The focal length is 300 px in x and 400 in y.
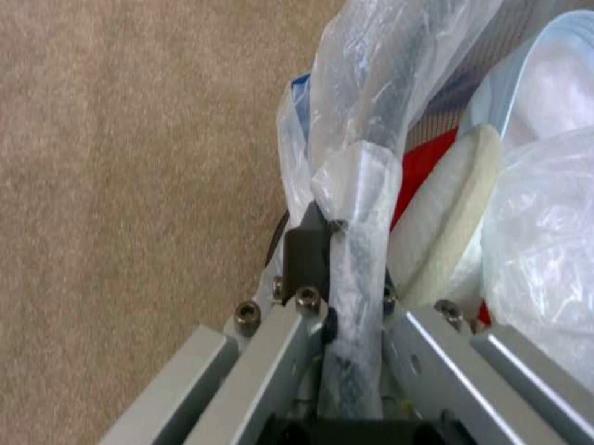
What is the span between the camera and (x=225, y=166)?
40.2cm

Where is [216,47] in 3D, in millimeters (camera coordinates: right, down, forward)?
(-113, -191, 430)

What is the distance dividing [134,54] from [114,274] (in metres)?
0.221

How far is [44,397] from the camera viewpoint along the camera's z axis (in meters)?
0.312

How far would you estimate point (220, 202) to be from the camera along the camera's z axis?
392mm

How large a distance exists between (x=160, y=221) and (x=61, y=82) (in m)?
0.182

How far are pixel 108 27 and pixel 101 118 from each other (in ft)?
0.329

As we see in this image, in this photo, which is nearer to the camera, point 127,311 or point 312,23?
point 127,311

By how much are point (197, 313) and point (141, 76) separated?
0.246 m

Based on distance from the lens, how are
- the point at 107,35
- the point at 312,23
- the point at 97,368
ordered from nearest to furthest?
1. the point at 97,368
2. the point at 107,35
3. the point at 312,23

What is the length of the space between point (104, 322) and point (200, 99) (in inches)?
9.39

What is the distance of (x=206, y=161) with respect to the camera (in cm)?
39.8

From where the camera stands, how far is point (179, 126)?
39.8 centimetres

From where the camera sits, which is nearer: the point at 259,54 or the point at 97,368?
the point at 97,368

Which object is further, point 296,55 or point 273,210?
point 296,55

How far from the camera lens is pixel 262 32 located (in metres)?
0.451

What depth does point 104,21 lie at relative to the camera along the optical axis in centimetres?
39.9

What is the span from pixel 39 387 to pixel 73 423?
0.044 meters

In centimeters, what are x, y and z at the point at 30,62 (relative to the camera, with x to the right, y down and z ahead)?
(-32.7, -15.1, 37.0)

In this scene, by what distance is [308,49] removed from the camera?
46.3 cm

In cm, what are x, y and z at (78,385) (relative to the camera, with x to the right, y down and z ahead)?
(-23.2, 13.0, 32.0)

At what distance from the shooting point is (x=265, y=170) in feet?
1.358

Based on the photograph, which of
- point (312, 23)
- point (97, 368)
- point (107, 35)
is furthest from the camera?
point (312, 23)
